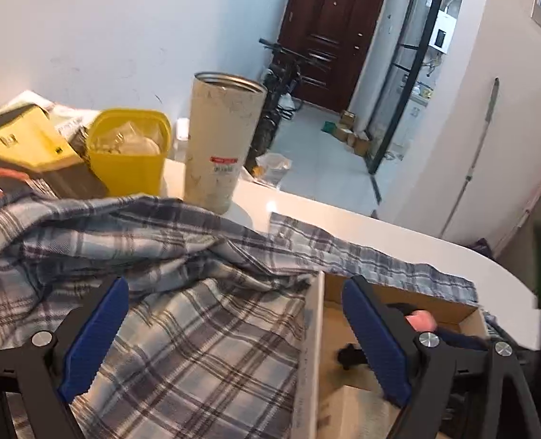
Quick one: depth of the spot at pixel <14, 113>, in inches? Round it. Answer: Roughly 12 inches
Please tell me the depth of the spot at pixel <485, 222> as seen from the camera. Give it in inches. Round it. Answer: Roughly 58 inches
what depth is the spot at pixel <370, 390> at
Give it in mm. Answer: Roughly 234 millimetres
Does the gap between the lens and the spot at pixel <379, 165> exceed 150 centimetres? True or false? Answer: True
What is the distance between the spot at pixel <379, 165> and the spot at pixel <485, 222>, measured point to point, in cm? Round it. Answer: Roughly 135 centimetres
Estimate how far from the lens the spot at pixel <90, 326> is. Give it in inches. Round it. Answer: Roughly 3 inches
